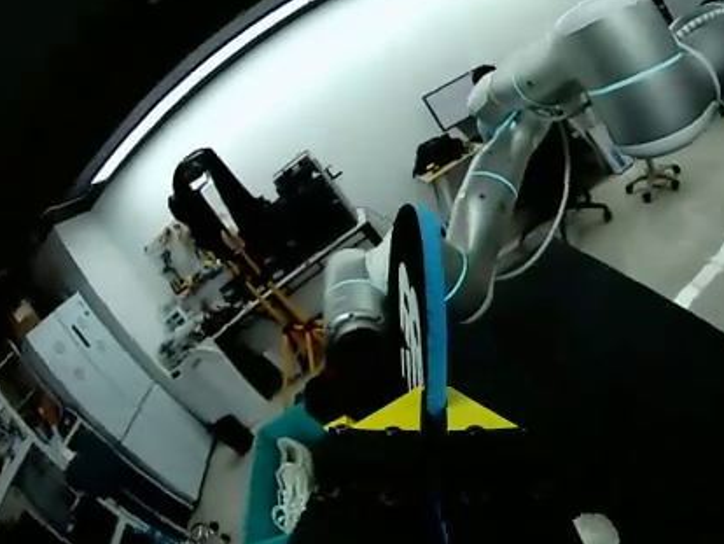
Question: For the spot at (665, 406) and the spot at (144, 355), which is farther from the camera? Reply in plain English.
Answer: It's the spot at (144, 355).

Question: From the camera, how far is the spot at (674, 137)? Reply in plain English.
Answer: It's roughly 0.241 meters from the lens.

Question: From this vantage point, how far off is the spot at (406, 114)? Reply in plain English.
Answer: Looks like 2.904 meters.

Question: Estimate the distance between the camera and the spot at (501, 368). Reply in plain English.
Answer: I'd say 0.722 meters.

